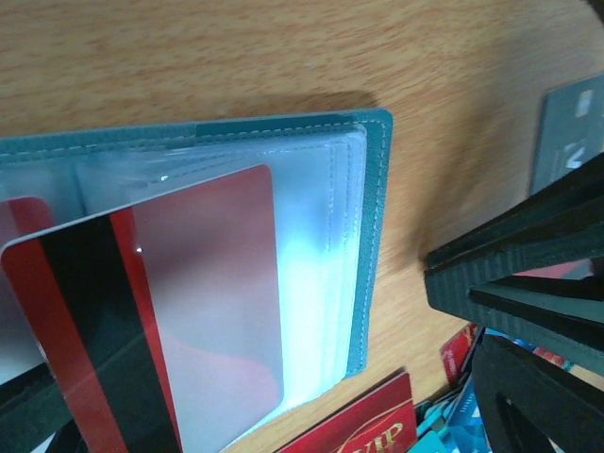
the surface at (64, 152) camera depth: 76 mm.
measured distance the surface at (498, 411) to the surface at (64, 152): 110 mm.
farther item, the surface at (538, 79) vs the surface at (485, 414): The surface at (538, 79).
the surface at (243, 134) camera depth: 91 mm.
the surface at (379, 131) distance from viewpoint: 110 mm.
